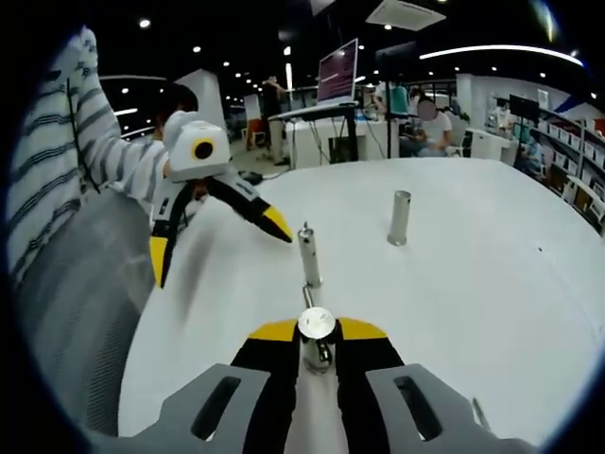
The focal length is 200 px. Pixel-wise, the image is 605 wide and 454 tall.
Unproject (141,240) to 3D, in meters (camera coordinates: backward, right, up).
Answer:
(-0.233, -0.272, -0.015)

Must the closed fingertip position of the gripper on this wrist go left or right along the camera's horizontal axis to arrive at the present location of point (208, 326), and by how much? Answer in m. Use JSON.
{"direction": "left", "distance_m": 0.103}

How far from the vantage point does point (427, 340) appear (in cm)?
12.5

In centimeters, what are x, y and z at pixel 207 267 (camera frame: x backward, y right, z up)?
(-23.3, -13.6, -4.7)

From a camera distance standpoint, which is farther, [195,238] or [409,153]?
[409,153]

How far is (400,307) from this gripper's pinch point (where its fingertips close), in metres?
0.081

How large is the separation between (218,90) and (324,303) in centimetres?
500.5

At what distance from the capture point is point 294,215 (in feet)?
1.045

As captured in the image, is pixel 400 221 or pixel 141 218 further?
pixel 141 218

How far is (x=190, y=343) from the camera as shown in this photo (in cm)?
14.0

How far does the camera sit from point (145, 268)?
0.724ft

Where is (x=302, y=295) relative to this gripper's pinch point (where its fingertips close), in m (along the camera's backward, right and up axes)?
(-0.059, -0.014, 0.000)

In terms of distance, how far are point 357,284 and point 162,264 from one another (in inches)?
7.37

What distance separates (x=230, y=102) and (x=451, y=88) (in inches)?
233.25

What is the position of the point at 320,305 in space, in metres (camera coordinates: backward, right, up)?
(-0.173, 0.008, -0.067)

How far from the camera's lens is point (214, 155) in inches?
7.64

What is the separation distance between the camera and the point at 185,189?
202 mm

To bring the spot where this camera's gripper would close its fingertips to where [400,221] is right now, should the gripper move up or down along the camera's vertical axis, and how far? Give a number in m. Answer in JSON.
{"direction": "up", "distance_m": 0.073}

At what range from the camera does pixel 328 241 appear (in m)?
0.251

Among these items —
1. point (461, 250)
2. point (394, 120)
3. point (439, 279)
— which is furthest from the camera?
point (394, 120)

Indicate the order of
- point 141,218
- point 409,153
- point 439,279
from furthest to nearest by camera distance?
point 409,153 > point 141,218 > point 439,279

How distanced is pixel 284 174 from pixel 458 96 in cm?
591.1

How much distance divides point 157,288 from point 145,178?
171mm

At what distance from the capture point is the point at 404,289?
6.80 inches

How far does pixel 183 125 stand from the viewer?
0.170m

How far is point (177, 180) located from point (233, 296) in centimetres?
14.6

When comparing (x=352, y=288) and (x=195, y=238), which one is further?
(x=195, y=238)
